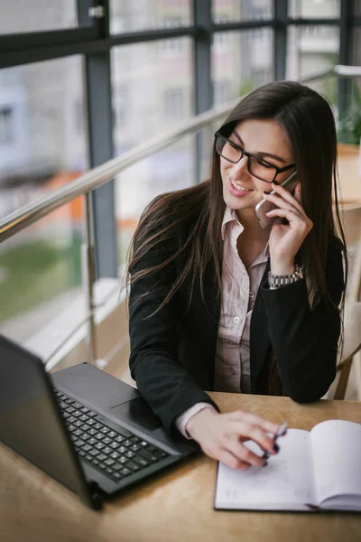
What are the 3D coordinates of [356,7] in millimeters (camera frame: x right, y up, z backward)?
(1450, 2174, -6031)

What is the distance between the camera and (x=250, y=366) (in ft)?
4.75

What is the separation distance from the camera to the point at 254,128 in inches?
52.1

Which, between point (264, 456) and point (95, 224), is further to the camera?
point (95, 224)

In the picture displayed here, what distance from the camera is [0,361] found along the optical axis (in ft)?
2.83

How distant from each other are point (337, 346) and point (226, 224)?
315 mm

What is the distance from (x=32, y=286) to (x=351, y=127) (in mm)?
1760

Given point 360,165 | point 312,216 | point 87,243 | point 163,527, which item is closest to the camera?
point 163,527

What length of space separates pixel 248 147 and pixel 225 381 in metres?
0.48

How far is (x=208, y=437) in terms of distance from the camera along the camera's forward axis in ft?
3.38

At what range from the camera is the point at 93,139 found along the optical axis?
3266mm

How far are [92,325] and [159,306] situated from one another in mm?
1105

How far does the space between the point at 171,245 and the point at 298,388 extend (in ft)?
1.27

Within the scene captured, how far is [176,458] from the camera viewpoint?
1.01 meters

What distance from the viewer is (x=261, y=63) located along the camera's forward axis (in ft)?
18.2

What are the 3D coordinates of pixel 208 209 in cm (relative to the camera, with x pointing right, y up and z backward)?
(6, 12, -145)

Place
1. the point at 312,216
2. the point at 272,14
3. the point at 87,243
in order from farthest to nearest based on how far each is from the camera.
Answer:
1. the point at 272,14
2. the point at 87,243
3. the point at 312,216

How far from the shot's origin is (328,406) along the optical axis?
118 centimetres

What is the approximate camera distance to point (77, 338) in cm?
300

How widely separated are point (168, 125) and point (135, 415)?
125 inches

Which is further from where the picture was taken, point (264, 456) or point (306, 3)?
point (306, 3)

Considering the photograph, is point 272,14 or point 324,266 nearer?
point 324,266

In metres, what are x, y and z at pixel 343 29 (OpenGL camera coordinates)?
(1.34, 1.98, -6.00)
